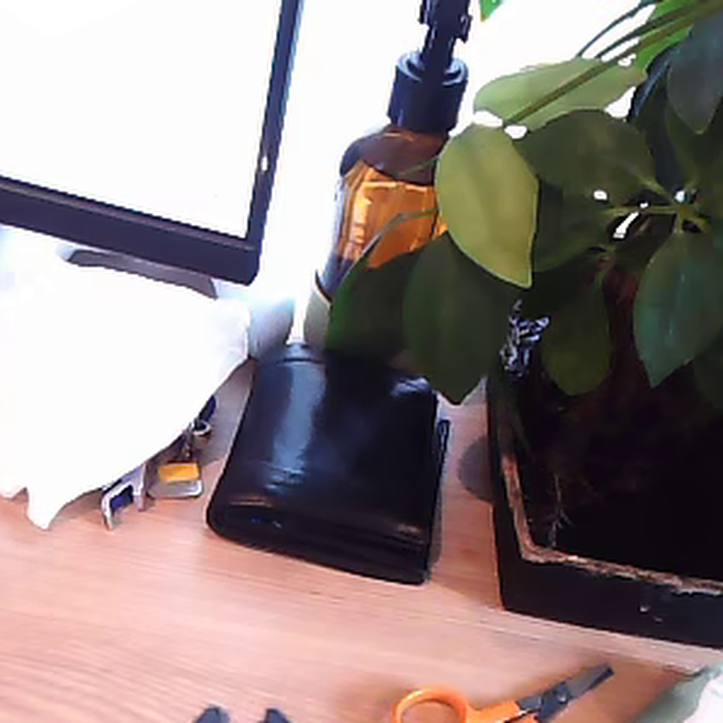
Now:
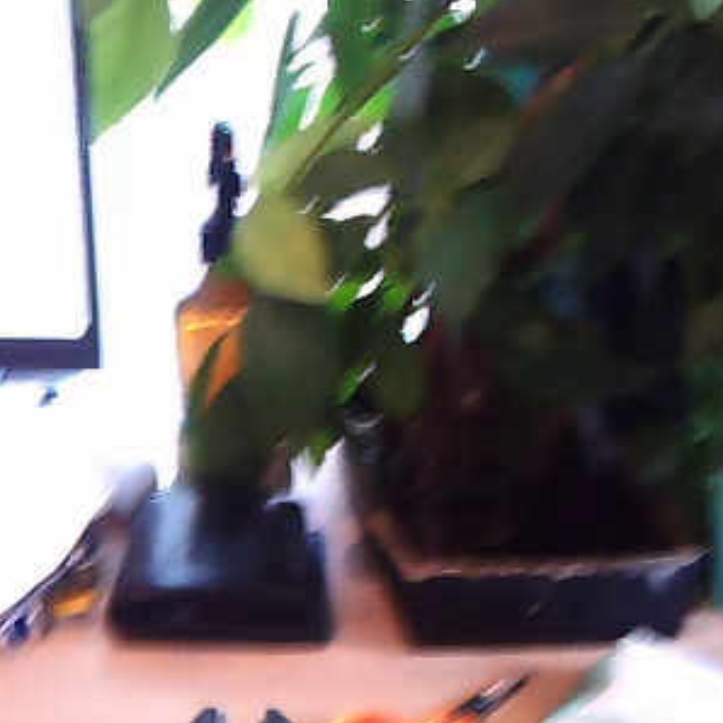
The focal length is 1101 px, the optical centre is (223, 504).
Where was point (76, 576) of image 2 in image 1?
[188, 441]
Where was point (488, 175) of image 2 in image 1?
out of view
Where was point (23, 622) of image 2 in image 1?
[129, 491]
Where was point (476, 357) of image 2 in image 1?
hidden
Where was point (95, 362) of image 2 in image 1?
[252, 266]
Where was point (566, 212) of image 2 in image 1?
out of view
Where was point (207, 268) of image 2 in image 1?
[399, 117]
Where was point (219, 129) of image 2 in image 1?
out of view
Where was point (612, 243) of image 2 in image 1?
out of view
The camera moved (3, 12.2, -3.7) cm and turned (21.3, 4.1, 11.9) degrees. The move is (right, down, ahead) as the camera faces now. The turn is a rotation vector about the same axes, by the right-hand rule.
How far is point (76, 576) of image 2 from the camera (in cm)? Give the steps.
Same point in image 1: (188, 441)
Lens distortion: small
Corrected for the turn = (188, 441) rotated by (-21.3, -4.1, -11.9) degrees = (136, 878)
Parallax in y = 878 - 576 = 302 px
Pixels from centre = 878 - 504 = 374 px
Depth = (focal length * move down - pixels from centre * move ahead) / parallax = (1101 * 12.2 - 374 * (-3.7)) / 302 = (13432.2 - (-1383.8)) / 302 = 14816 / 302 = 49.1 cm
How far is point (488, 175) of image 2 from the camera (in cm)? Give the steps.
Same point in image 1: out of view, so can't triangulate
Depth by eye ~ 37.3 cm
